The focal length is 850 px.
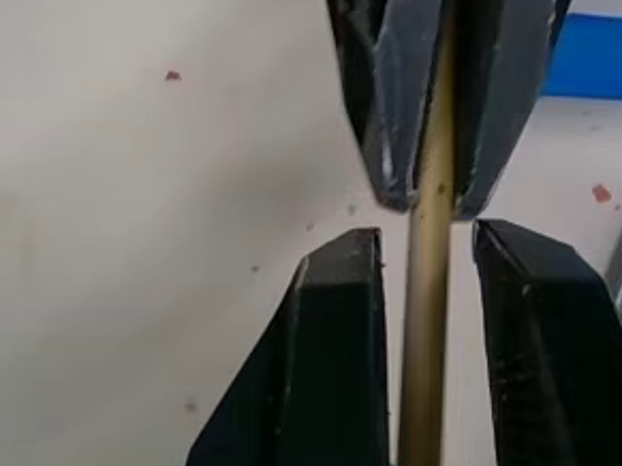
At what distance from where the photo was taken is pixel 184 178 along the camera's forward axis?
0.657 ft

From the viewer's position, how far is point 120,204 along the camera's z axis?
0.197m

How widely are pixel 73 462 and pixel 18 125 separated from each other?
77 mm

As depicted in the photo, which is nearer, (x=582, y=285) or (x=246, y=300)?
(x=582, y=285)

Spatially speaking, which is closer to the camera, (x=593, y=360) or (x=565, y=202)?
(x=593, y=360)

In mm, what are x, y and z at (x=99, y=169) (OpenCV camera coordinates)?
(-48, -15, 199)

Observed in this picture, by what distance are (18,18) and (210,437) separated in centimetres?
16.6

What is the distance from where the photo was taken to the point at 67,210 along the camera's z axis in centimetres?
19.6

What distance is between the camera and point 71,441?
0.181 m

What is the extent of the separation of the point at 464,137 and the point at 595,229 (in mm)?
117

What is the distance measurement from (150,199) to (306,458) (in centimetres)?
14.2

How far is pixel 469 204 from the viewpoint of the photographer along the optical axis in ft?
0.331

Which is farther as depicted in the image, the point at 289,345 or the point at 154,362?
the point at 154,362

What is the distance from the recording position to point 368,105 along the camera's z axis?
93 millimetres

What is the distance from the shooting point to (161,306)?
0.627 ft

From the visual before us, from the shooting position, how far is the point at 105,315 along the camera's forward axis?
0.621 ft

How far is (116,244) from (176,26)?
0.188 ft

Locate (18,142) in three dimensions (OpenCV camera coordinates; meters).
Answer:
(-0.066, -0.021, 0.199)

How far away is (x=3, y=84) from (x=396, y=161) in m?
0.139

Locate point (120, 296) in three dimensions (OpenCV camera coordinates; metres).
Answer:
(-0.041, 0.014, 0.191)

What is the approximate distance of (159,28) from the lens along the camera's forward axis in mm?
211
